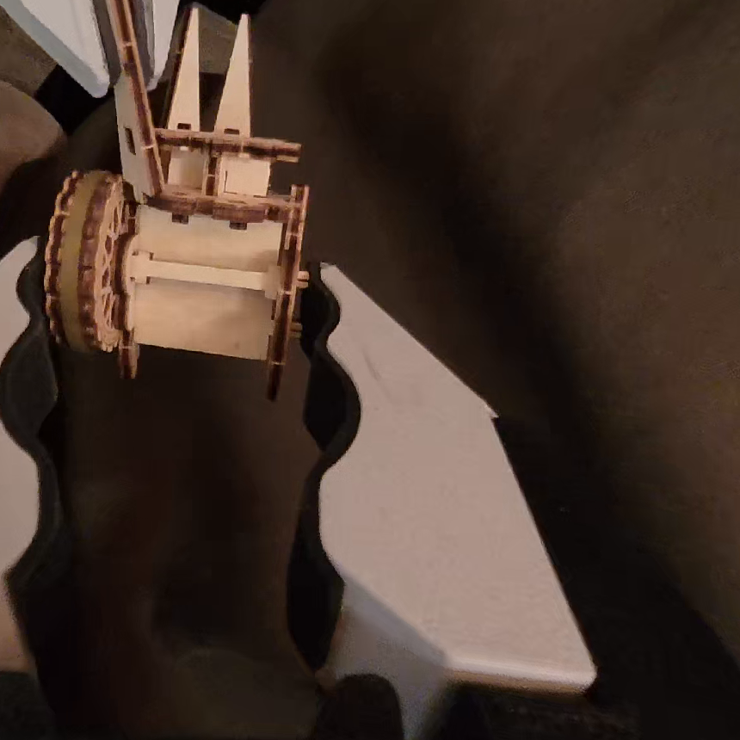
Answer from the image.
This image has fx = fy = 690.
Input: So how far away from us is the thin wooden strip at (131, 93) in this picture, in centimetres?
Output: 10.1
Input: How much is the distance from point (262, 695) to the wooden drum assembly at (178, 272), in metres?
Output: 0.113
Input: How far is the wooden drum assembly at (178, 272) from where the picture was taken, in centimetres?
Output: 12.0
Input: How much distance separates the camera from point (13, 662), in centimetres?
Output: 6.5
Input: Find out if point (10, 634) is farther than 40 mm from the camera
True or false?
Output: True
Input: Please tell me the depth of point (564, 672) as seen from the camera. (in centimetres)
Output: 7.1
